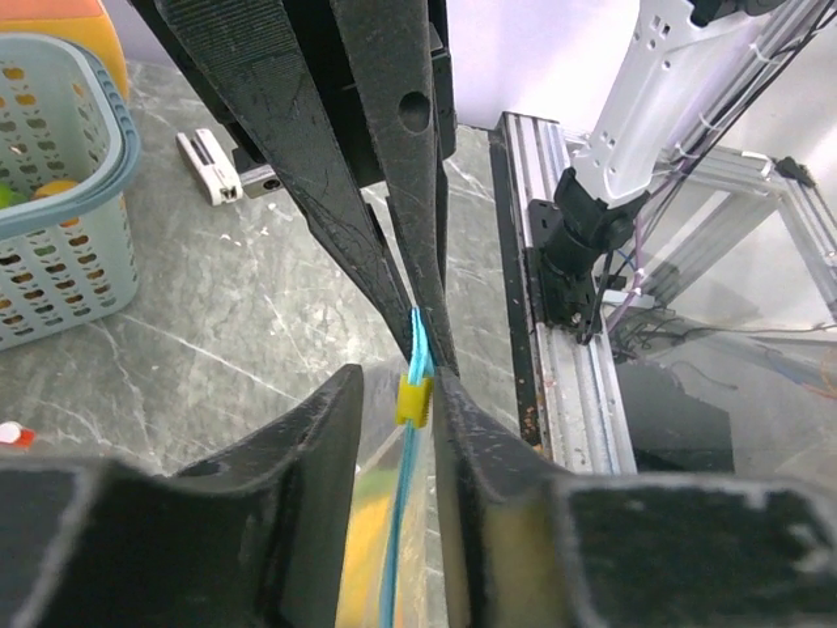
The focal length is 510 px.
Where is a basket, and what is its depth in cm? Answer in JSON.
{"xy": [68, 271], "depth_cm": 39.3}
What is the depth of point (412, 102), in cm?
12.2
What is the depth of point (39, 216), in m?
0.324
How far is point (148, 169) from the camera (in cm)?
57.9
